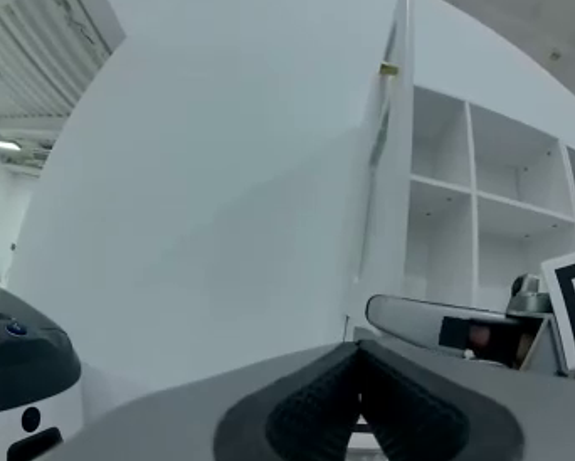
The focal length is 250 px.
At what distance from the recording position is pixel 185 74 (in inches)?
37.59

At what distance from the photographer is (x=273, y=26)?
100.0 centimetres

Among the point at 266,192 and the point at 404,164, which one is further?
the point at 266,192

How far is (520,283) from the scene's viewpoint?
144 mm

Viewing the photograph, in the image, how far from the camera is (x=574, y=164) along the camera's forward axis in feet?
1.77

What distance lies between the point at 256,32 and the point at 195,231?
92.5 cm

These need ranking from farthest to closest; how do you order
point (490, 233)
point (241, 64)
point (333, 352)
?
point (241, 64)
point (490, 233)
point (333, 352)

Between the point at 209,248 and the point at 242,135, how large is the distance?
0.39 meters

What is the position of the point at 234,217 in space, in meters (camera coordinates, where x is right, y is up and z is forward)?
(-0.158, 0.037, 0.772)

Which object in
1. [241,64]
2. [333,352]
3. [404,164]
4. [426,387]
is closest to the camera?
[426,387]

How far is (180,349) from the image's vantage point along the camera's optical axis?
0.71m

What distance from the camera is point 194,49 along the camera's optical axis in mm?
999

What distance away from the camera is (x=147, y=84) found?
0.97 m

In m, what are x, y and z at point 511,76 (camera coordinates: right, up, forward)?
(1.182, 0.850, 0.885)

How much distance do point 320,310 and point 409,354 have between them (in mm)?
612

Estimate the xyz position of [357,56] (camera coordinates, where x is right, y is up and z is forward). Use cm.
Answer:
(26.7, 74.9, 91.4)

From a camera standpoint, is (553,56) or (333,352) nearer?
(333,352)

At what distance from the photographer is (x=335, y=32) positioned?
96.5cm

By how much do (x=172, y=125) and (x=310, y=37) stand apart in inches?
27.46

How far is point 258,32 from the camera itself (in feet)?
3.25

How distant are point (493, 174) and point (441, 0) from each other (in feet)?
4.57

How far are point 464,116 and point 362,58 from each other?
0.58 metres
